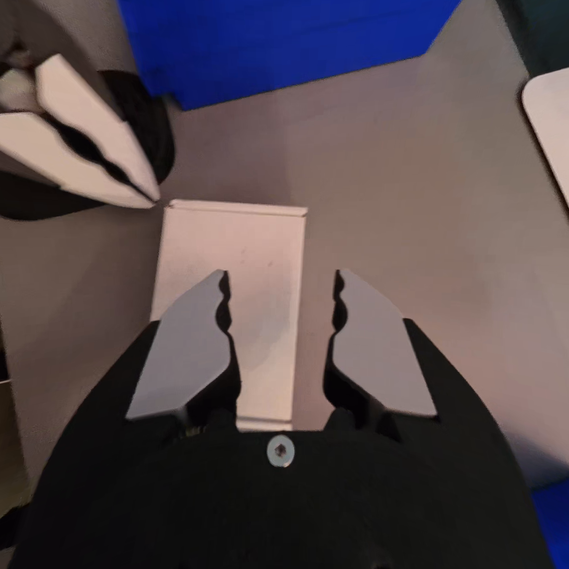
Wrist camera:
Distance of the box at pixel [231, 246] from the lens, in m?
Around 0.177 m.

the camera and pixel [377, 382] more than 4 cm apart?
Yes.

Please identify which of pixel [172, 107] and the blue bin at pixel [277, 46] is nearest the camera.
The blue bin at pixel [277, 46], it seems.

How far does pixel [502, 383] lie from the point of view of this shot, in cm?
The depth is 22.2 cm.

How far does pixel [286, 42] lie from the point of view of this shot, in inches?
Close to 8.0 in.

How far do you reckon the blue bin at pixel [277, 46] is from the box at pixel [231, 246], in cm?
The distance is about 17.9 cm.

